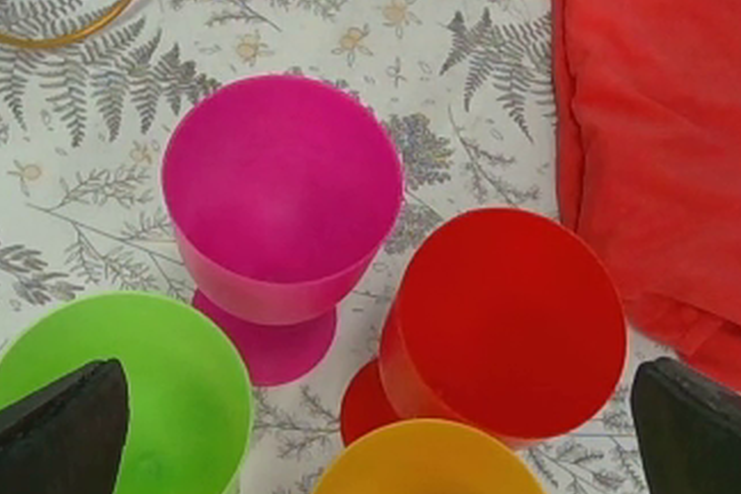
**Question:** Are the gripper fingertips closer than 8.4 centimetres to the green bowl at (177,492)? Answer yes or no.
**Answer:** no

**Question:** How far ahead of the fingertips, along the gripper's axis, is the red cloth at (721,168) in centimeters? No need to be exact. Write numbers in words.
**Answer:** twenty-eight centimetres

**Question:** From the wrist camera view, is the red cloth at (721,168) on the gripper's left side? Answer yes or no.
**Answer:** no

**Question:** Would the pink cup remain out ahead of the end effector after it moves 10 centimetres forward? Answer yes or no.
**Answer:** yes

